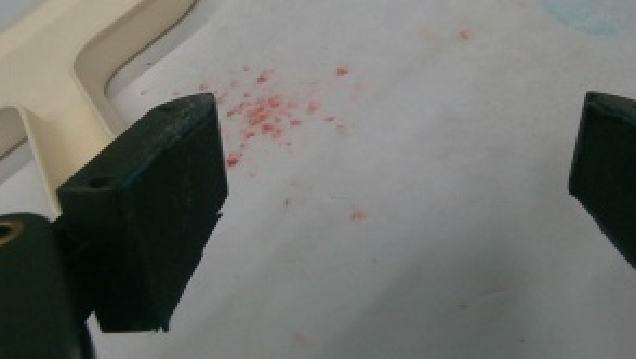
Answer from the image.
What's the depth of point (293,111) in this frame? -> Close to 17 cm.
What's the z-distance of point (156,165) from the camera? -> I'd say 8 cm.
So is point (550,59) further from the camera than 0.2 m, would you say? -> no
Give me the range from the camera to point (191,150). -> Maybe 9 cm.
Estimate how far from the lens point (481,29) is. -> I'd estimate 16 cm.
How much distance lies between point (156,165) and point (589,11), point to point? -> ~14 cm
